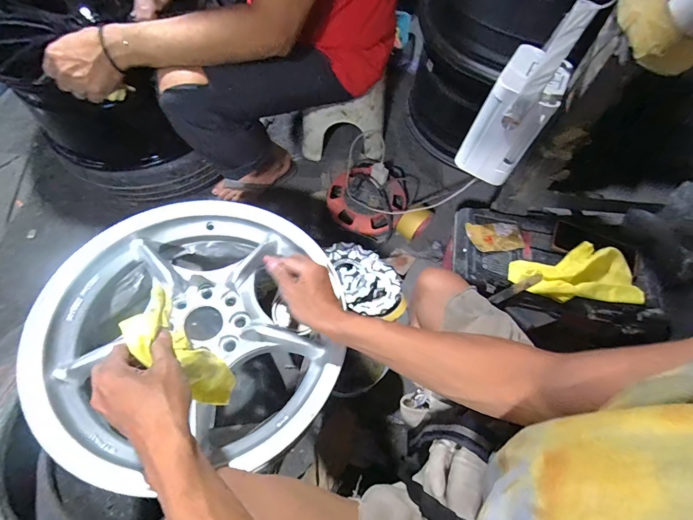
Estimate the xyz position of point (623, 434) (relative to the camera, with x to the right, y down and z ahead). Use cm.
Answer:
(17.8, 11.2, 22.4)

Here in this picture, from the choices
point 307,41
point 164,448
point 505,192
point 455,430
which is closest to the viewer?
point 164,448

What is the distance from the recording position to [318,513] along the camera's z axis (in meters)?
0.343

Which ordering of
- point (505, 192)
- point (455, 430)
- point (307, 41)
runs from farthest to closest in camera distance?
point (505, 192) > point (307, 41) > point (455, 430)

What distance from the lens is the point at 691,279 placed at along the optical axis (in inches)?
26.35

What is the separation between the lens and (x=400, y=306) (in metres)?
0.804

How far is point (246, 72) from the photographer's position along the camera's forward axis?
0.585 m

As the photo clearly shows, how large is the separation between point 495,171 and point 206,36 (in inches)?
20.13

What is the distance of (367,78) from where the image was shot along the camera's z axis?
0.762m

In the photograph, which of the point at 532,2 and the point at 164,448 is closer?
the point at 164,448

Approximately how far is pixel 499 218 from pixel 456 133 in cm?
33.5

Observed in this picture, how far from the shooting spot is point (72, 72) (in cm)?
52.7

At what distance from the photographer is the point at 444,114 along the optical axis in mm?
944

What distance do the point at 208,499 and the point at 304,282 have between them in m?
0.254

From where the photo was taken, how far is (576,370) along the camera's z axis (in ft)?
1.025

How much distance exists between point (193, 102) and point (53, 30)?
0.499 metres

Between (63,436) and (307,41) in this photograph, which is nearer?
(63,436)

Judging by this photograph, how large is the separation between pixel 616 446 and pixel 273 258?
1.398ft

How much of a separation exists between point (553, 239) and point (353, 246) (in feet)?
1.450

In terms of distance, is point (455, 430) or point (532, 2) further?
point (532, 2)

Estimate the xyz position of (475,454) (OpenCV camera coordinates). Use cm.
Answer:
(15.5, 23.3, 41.9)

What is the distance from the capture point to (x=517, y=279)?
2.195ft

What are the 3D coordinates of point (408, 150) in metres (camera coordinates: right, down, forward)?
(0.186, -0.328, 1.046)
